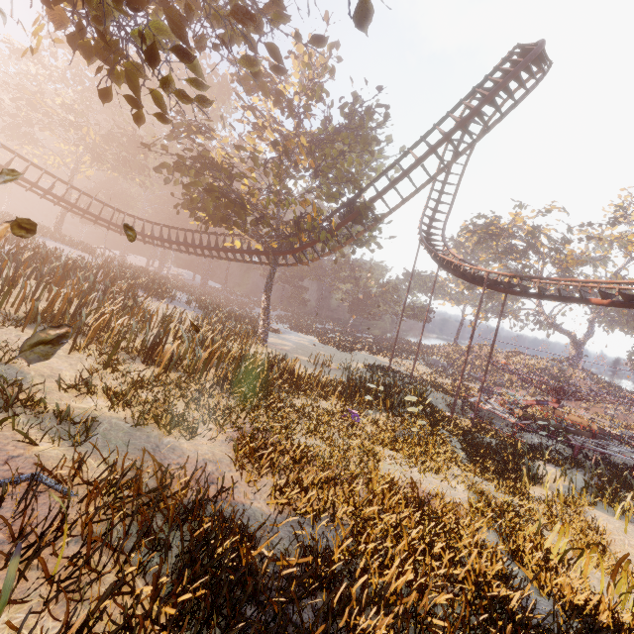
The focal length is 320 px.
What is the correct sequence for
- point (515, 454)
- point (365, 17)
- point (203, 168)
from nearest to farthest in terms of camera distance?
1. point (365, 17)
2. point (515, 454)
3. point (203, 168)

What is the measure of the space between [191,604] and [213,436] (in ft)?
13.5

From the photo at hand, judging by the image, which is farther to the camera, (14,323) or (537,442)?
(537,442)

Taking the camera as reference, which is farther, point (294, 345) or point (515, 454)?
point (294, 345)

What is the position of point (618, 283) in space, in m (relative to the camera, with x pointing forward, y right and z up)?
(14.16, 13.47, 1.48)

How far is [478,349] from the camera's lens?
58.7m

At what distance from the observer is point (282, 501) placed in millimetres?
4695

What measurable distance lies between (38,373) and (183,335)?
5676 millimetres

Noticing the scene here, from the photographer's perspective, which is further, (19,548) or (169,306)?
(169,306)

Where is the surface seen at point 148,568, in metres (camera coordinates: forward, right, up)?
(3.12, -1.66, -2.47)

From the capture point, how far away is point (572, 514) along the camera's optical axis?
11602mm

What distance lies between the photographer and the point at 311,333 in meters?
46.5

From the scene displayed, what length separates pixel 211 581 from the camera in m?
3.05

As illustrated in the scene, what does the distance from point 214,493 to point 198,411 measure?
2633mm

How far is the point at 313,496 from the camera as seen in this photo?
570 centimetres

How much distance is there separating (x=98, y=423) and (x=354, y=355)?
3018cm

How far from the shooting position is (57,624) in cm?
238

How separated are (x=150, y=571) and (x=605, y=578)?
1218 centimetres

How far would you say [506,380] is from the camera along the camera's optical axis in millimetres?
48188

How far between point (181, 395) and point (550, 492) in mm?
15447

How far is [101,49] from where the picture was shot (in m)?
6.20

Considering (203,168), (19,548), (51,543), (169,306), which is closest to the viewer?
(19,548)

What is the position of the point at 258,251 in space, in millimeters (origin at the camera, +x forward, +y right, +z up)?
(23969, -4457, 4981)
